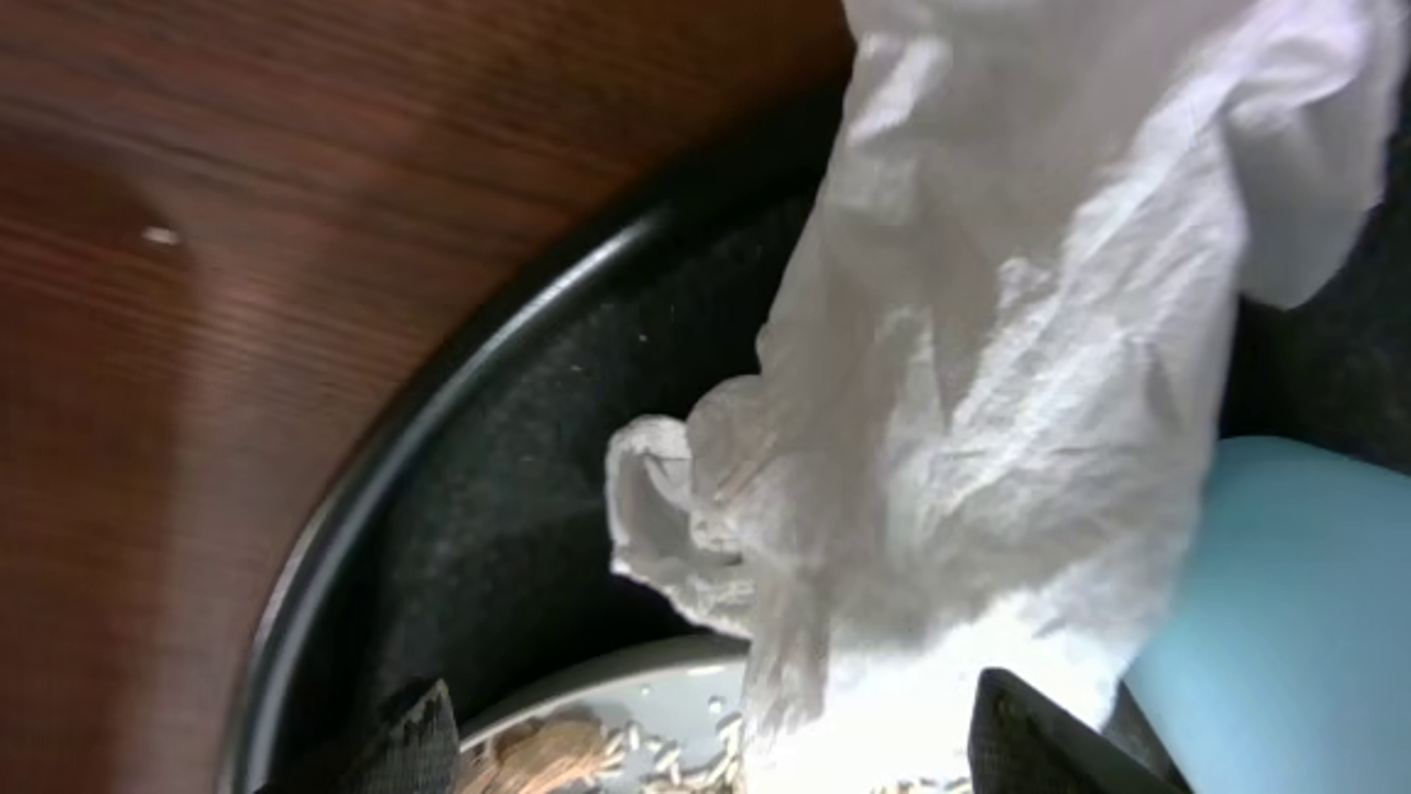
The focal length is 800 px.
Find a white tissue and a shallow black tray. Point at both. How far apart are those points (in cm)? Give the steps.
White tissue: pixel (910, 506), depth ≈ 10.0 cm
Shallow black tray: pixel (449, 582), depth ≈ 15.4 cm
Difference in the image plane ≈ 7.9 cm
Depth difference = 15.4 − 10.0 = 5.4 cm
Total distance = √(difference in the image plane² + depth difference²) = √(7.9² + 5.4²) = 9.6 cm
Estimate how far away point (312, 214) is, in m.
0.13
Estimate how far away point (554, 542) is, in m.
0.15
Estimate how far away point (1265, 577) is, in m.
0.12
